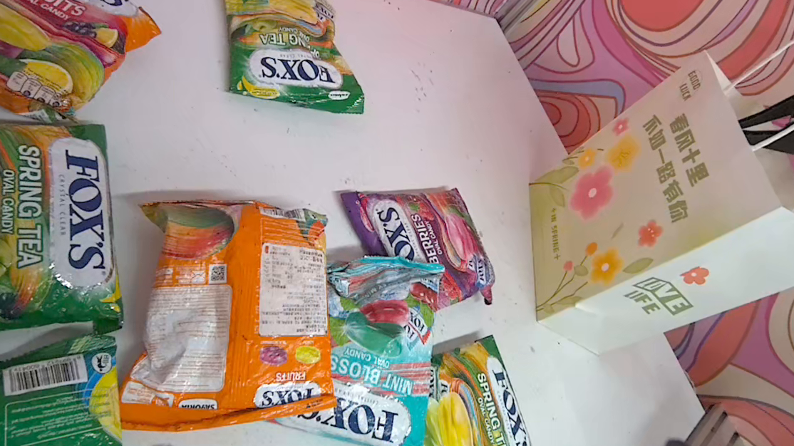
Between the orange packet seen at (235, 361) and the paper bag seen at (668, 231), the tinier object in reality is the orange packet.
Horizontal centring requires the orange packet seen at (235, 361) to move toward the right.
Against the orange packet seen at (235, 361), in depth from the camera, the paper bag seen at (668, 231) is farther.
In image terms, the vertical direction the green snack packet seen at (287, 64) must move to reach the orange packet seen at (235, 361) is down.
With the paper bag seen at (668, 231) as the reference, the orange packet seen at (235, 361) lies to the left in the picture.
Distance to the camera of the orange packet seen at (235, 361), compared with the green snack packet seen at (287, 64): closer.
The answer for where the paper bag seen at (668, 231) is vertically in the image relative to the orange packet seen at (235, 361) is up.
